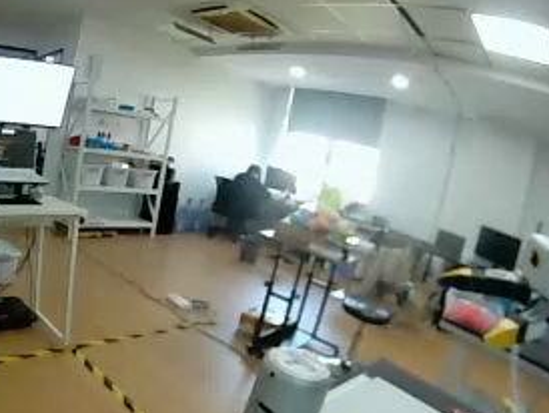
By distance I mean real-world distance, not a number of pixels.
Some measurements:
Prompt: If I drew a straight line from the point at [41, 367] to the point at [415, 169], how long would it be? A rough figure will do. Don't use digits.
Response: Four hundred forty-nine centimetres

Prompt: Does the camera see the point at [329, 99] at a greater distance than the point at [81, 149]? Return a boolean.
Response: True

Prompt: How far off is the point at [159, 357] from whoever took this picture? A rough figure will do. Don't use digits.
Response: Two hundred eleven centimetres

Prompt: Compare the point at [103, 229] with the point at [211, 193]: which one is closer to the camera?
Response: The point at [103, 229]

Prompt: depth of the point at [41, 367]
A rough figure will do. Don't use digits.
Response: One hundred sixty-six centimetres

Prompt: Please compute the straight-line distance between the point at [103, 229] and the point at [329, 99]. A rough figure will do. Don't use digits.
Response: Three hundred thirty-five centimetres

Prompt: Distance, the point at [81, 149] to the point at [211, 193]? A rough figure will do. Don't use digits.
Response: Two hundred eleven centimetres

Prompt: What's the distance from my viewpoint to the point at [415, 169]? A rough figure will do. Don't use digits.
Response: Four hundred ninety-five centimetres

